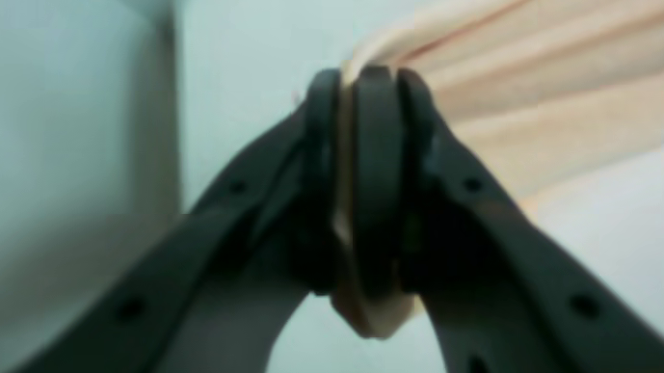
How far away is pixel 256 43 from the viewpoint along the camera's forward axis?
56.6cm

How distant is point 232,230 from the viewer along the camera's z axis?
0.255ft

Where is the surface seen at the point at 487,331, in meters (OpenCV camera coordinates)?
(0.023, 0.021, 0.077)

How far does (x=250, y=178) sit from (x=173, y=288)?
0.084ft

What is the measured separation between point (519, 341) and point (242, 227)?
4.1cm

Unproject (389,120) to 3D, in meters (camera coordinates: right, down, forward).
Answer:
(0.011, -0.012, 0.097)

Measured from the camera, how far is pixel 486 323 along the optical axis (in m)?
0.077

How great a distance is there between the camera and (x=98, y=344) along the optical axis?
6.1cm

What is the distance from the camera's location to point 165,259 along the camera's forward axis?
0.239 feet

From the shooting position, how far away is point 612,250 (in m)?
0.343

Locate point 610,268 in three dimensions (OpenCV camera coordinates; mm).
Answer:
(184, 54, 341)

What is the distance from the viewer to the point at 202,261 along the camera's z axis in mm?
72

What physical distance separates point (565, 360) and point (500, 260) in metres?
0.017

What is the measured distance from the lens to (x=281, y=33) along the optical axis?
0.551m

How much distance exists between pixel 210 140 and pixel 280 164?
0.493m

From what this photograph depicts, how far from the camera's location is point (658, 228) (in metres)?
0.332

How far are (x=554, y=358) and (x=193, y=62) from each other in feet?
2.004
